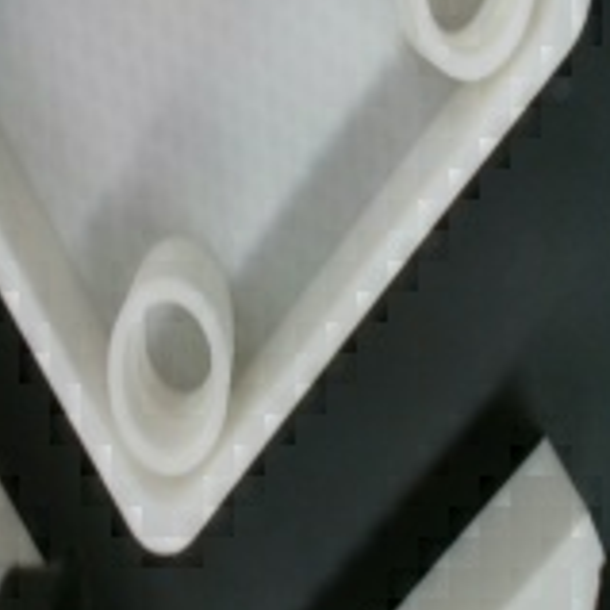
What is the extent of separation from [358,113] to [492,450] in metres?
0.081

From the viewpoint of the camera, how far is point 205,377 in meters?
0.195

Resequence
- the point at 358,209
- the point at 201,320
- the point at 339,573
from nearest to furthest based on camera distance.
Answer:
the point at 201,320 < the point at 358,209 < the point at 339,573

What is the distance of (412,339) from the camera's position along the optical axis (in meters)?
0.197

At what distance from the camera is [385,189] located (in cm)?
18.5

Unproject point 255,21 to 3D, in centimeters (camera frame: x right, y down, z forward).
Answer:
(-1.5, -4.7, 17.6)

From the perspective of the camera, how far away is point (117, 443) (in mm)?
170

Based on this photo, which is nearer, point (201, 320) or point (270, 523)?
point (201, 320)

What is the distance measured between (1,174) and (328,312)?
9.4 cm

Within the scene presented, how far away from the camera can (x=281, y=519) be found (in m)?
0.206

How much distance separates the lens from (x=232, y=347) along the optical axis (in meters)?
0.179

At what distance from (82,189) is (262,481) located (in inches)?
3.05

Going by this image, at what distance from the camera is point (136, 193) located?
18.3 cm

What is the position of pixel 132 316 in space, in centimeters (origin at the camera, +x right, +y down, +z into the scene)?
(-4.7, 0.2, 16.4)

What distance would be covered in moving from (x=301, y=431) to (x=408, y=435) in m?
0.036

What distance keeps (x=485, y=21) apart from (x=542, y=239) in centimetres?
5.2

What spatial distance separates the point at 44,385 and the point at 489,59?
0.473 feet

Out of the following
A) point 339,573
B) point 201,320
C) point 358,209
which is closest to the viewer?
point 201,320

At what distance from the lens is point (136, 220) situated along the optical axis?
0.184 meters

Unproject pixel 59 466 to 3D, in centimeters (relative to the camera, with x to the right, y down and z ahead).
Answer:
(-8.0, 2.9, 19.8)

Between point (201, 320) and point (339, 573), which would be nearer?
point (201, 320)

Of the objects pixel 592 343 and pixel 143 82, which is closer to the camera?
pixel 143 82

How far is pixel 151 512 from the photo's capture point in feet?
0.557
